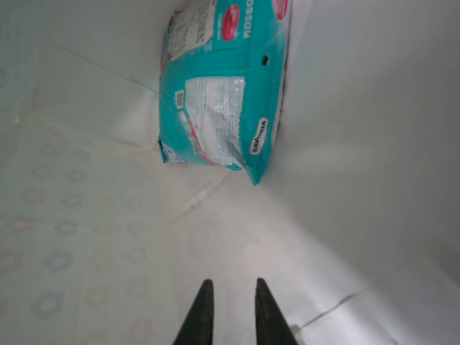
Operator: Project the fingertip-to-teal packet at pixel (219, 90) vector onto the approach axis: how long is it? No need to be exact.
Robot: Around 9 centimeters forward.
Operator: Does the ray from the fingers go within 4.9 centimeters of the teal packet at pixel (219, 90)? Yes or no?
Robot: No.
